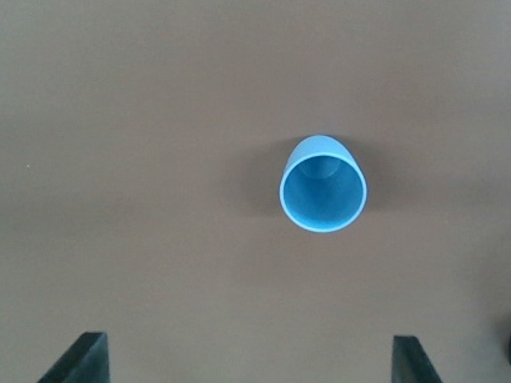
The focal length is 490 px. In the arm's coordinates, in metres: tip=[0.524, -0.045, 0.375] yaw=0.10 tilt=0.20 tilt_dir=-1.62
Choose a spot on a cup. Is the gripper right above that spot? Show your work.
Cup: at (324, 185)
Going straight down, the gripper lands at: (283, 118)
Gap right in the image ≈ 0.044 m
Gap up in the image ≈ -0.071 m
Image right, in the arm's axes = (cos(yaw), sin(yaw)) = (cos(0.10), sin(0.10)) = (0.995, 0.100)
Image up, in the arm's axes = (-sin(yaw), cos(yaw)) = (-0.100, 0.995)
Move = gap right × image right + gap up × image up = 0.044 × (0.995, 0.100) + (-0.071) × (-0.100, 0.995) = (0.051, -0.066) m
New position = tip + move = (0.524, -0.045) + (0.051, -0.066) = (0.575, -0.111) m
Distance to move = √(0.051² + (-0.066)²) = 0.083 m
Lined up (within 0.02 m)? 0.083 ≥ 0.02, so no
